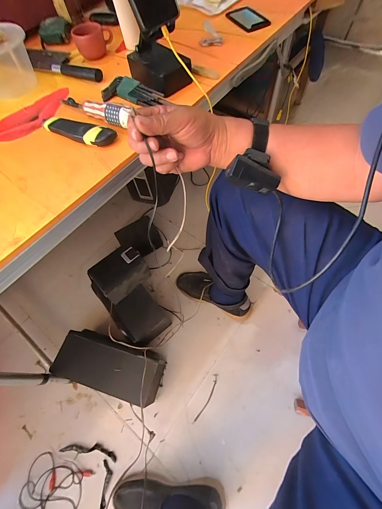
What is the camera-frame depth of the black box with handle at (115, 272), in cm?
66.5
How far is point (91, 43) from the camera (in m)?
0.483
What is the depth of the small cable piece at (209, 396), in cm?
67.0
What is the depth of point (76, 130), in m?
0.389
